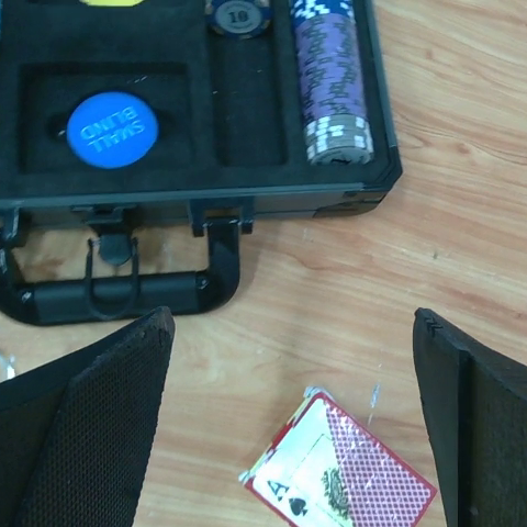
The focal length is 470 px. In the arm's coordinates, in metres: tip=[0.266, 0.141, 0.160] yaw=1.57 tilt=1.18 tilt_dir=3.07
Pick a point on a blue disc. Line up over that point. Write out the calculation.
Blue disc: at (112, 131)
Spot straight below the gripper: (265, 364)
Offset right in the picture ≈ -0.095 m
Offset up in the picture ≈ 0.128 m
Picture right, in the arm's axes = (cos(yaw), sin(yaw)) = (cos(1.57), sin(1.57)) = (0.001, 1.000)
Picture up, in the arm's axes = (-sin(yaw), cos(yaw)) = (-1.000, 0.001)
Move = offset right × picture right + offset up × picture up = -0.095 × (0.001, 1.000) + 0.128 × (-1.000, 0.001) = (-0.128, -0.095) m
New position = tip + move = (0.266, 0.141) + (-0.128, -0.095) = (0.138, 0.046) m
Length of the move = √((-0.128)² + (-0.095)²) = 0.159 m
Lined up before the move (within 0.02 m)? 0.159 ≥ 0.02, so no
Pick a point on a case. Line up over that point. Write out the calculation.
Case: at (225, 175)
Spot straight below the gripper: (265, 364)
Offset right in the picture ≈ -0.028 m
Offset up in the picture ≈ 0.097 m
Picture right, in the arm's axes = (cos(yaw), sin(yaw)) = (cos(1.57), sin(1.57)) = (0.001, 1.000)
Picture up, in the arm's axes = (-sin(yaw), cos(yaw)) = (-1.000, 0.001)
Move = offset right × picture right + offset up × picture up = -0.028 × (0.001, 1.000) + 0.097 × (-1.000, 0.001) = (-0.097, -0.028) m
New position = tip + move = (0.266, 0.141) + (-0.097, -0.028) = (0.169, 0.113) m
Length of the move = √((-0.097)² + (-0.028)²) = 0.101 m
Lined up before the move (within 0.02 m)? 0.101 ≥ 0.02, so no
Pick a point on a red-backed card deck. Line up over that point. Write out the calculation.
Red-backed card deck: at (328, 477)
Spot straight below the gripper: (265, 364)
Offset right in the picture ≈ 0.036 m
Offset up in the picture ≈ -0.062 m
Picture right, in the arm's axes = (cos(yaw), sin(yaw)) = (cos(1.57), sin(1.57)) = (0.001, 1.000)
Picture up, in the arm's axes = (-sin(yaw), cos(yaw)) = (-1.000, 0.001)
Move = offset right × picture right + offset up × picture up = 0.036 × (0.001, 1.000) + (-0.062) × (-1.000, 0.001) = (0.062, 0.036) m
New position = tip + move = (0.266, 0.141) + (0.062, 0.036) = (0.328, 0.177) m
Length of the move = √(0.062² + 0.036²) = 0.072 m
Lined up before the move (within 0.02 m)? 0.072 ≥ 0.02, so no
